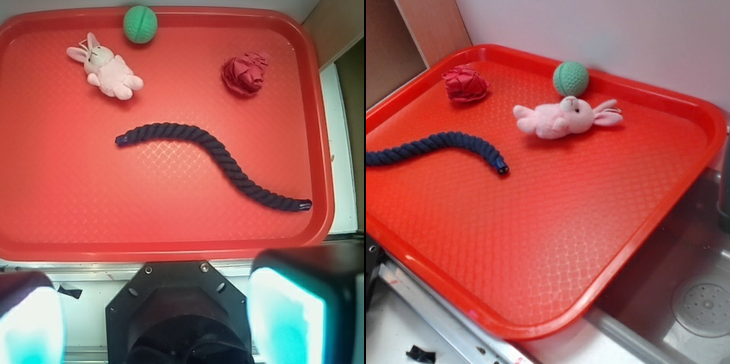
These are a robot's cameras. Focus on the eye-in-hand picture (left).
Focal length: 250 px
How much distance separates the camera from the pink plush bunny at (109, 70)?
260 millimeters.
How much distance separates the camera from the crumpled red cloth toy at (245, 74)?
269 millimeters.
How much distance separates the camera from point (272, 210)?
295 millimeters.
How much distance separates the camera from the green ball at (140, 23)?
272 millimeters.
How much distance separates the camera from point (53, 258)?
254 millimeters.
